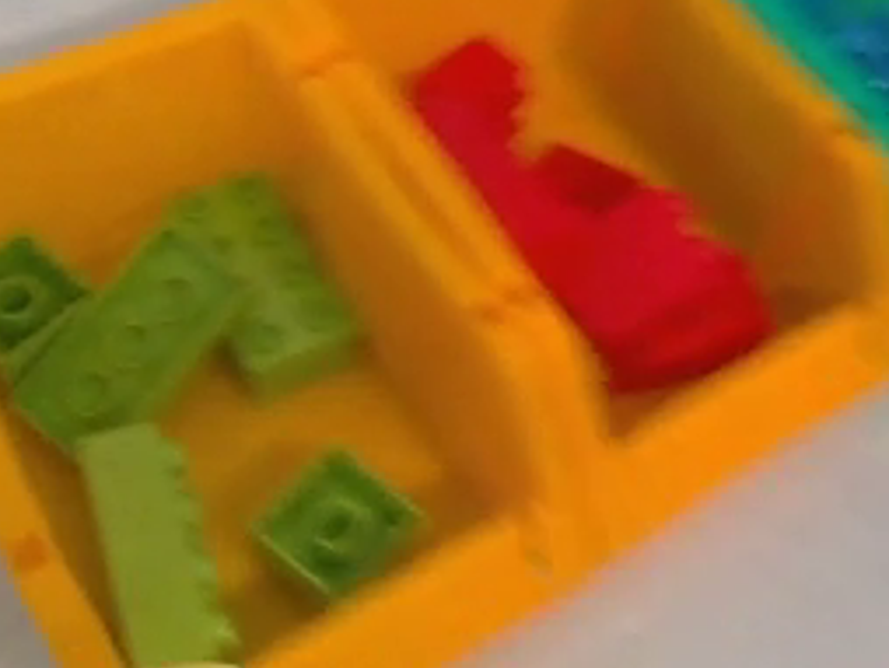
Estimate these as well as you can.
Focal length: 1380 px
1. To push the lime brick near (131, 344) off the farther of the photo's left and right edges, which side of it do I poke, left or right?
Left.
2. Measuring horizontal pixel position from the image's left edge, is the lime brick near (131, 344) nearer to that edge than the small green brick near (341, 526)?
Yes.
